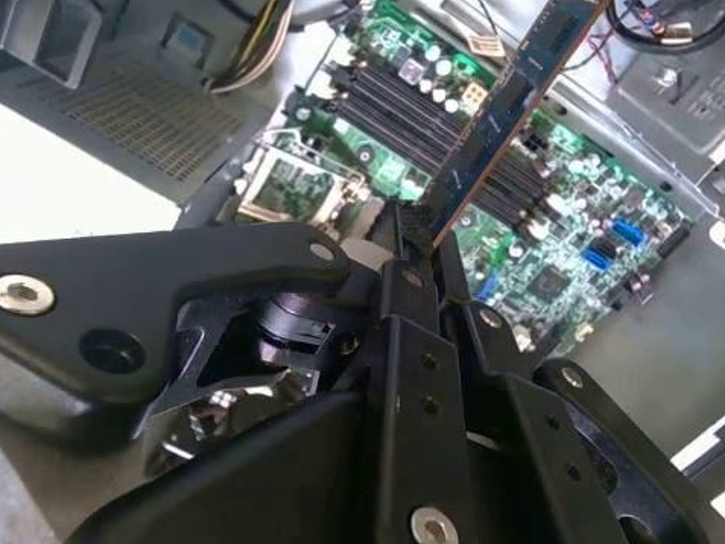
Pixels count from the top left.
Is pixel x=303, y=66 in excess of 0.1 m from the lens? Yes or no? Yes.
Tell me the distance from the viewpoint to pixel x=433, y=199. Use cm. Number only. 15.6
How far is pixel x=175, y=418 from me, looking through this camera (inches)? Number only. 12.2
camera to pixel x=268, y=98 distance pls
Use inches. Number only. 14.3
